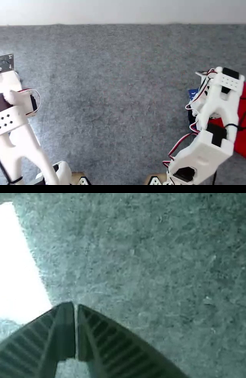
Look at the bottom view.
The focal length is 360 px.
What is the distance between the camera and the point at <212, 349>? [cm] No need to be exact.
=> Close to 26 cm.
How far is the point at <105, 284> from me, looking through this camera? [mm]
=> The depth is 251 mm.
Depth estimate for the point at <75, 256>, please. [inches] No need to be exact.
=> Looks like 10 in.
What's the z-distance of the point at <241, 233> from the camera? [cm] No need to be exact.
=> The depth is 25 cm.
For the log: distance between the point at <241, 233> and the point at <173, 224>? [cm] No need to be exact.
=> I'd say 5 cm.
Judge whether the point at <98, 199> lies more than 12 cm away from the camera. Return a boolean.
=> True
